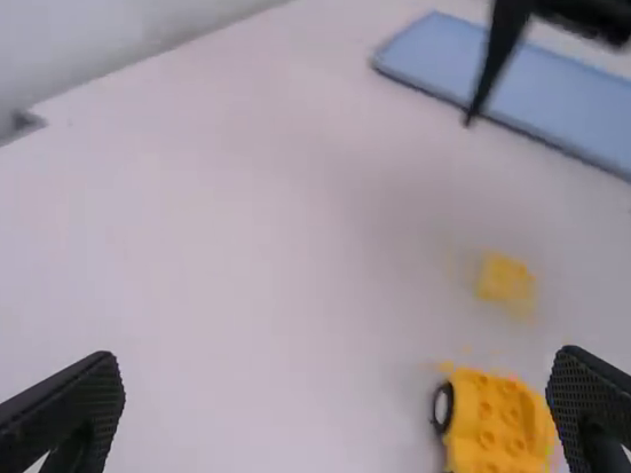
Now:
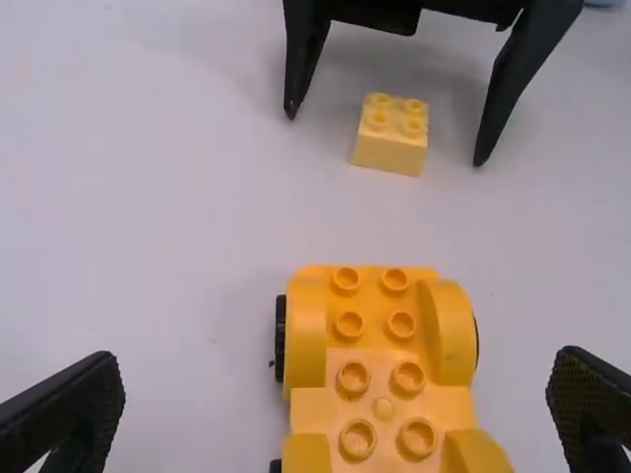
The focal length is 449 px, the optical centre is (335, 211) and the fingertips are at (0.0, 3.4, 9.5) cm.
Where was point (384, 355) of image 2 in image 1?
[503, 430]
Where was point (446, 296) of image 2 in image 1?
[538, 404]
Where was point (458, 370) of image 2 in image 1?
[545, 448]
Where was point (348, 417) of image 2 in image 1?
[485, 460]
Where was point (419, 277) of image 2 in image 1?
[523, 390]
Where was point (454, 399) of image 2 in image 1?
[540, 465]
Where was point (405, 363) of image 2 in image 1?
[515, 438]
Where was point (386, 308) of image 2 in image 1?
[504, 404]
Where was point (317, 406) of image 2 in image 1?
[470, 449]
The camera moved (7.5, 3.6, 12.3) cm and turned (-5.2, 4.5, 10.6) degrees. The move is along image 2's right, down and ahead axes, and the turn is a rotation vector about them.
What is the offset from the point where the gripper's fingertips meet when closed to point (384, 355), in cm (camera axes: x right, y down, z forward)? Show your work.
Match in image 1: (503, 430)
Lens distortion: small
Corrected for the turn = (503, 430) rotated by (5.2, -4.5, -10.6) degrees = (490, 348)
Disparity in x = 490 - 384 = 106 px
Pixels from centre = 490 - 335 = 155 px
Depth = (focal length * move right - pixels from centre * move ahead) / disparity = (449 * 7.5 - 155 * 12.3) / 106 = (3367.5 - 1906.5) / 106 = 1461 / 106 = 13.8 cm
Right of the camera = (x - centre x) * depth / focal length = (384 - 335) * 13.8 / 449 = 1.5 cm
Down from the camera = (y - centre y) * depth / focal length = (355 - 211) * 13.8 / 449 = 4.4 cm
From the fingertips = (right, down, depth) - fingertips = (1.5, 4.4, 13.8) - (0.0, 3.4, 9.5) = (1.5, 1.0, 4.3) cm
If I closed now, would that point be between the fingertips? no
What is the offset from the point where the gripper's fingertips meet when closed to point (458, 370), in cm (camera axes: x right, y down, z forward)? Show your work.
Match in image 1: (545, 448)
Lens distortion: small
Corrected for the turn = (545, 448) rotated by (5.2, -4.5, -10.6) degrees = (530, 355)
Disparity in x = 530 - 458 = 72 px
Pixels from centre = 530 - 335 = 195 px
Depth = (focal length * move right - pixels from centre * move ahead) / disparity = (449 * 7.5 - 195 * 12.3) / 72 = (3367.5 - 2398.5) / 72 = 969 / 72 = 13.5 cm
Right of the camera = (x - centre x) * depth / focal length = (458 - 335) * 13.5 / 449 = 3.7 cm
Down from the camera = (y - centre y) * depth / focal length = (370 - 211) * 13.5 / 449 = 4.8 cm
From the fingertips = (right, down, depth) - fingertips = (3.7, 4.8, 13.5) - (0.0, 3.4, 9.5) = (3.7, 1.4, 4.0) cm
If I closed now, would that point be between the fingertips? no
